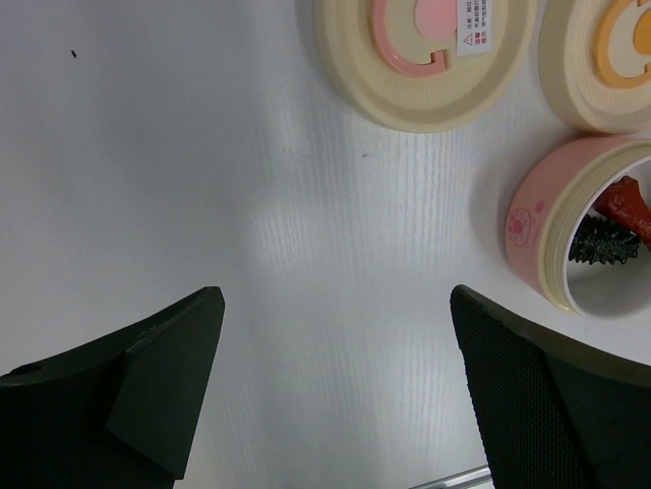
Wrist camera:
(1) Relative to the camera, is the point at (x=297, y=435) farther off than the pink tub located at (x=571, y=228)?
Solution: yes
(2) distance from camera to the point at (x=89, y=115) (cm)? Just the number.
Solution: 19.2
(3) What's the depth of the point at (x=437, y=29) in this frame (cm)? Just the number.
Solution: 19.8
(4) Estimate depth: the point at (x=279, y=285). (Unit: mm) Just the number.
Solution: 249
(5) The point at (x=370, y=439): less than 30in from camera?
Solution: yes
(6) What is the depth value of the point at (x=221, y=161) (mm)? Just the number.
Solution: 214
